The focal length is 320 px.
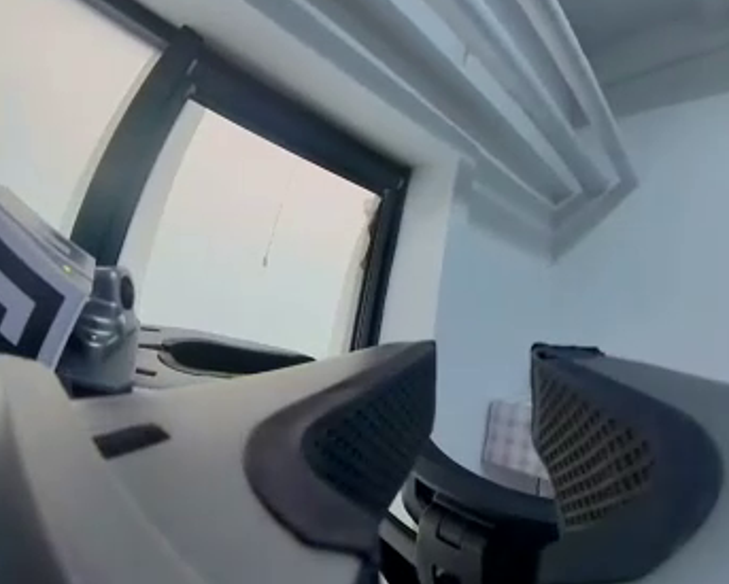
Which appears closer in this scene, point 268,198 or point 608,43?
point 268,198

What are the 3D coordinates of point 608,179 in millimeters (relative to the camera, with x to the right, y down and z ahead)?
(1448, -616, 1466)

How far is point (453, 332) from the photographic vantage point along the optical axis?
1147 mm

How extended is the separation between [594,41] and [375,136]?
2.23m

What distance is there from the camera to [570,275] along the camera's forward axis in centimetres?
166.4

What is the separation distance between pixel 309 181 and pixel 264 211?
0.20m

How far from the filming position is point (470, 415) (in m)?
1.32

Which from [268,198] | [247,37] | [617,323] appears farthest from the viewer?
[617,323]

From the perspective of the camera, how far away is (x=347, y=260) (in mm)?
1326

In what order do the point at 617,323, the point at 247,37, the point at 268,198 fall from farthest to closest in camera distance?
1. the point at 617,323
2. the point at 268,198
3. the point at 247,37

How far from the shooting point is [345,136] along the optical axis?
1.20 meters

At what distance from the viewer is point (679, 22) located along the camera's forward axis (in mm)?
1003

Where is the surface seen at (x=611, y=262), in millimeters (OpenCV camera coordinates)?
(1354, -90, 1462)

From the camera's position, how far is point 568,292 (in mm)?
1663

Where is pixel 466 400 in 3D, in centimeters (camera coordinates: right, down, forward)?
(38.6, 45.7, 130.5)

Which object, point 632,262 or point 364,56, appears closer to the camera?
point 364,56

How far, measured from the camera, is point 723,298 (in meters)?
0.95

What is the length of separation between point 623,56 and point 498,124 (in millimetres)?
1555

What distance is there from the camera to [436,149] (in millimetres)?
1146

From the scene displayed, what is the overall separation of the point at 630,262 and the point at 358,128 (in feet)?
5.19

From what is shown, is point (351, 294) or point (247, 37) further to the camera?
point (351, 294)

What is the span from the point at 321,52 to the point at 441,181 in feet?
2.09

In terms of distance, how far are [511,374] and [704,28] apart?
276.1 cm
